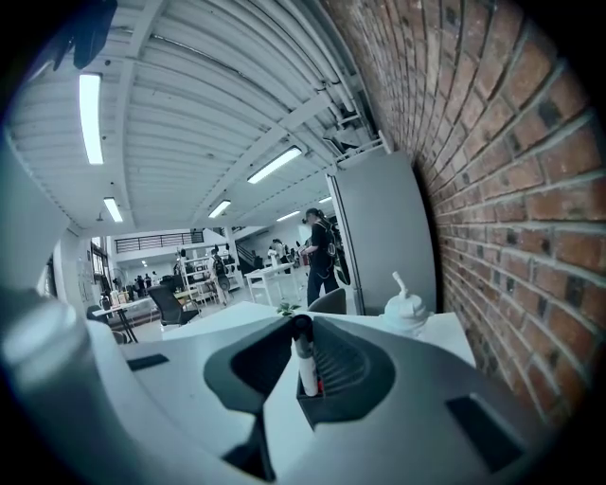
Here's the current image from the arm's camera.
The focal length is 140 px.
The camera is separated from the surface at (x=355, y=134) by 6.3 feet.
The camera is separated from the surface at (x=215, y=225) by 15.1 feet.
The camera is separated from the surface at (x=424, y=335) by 0.7 feet.
The camera is separated from the surface at (x=315, y=130) by 7.1 feet.
The camera is separated from the surface at (x=176, y=215) by 12.0 feet.
The camera is separated from the surface at (x=294, y=119) by 5.5 feet.
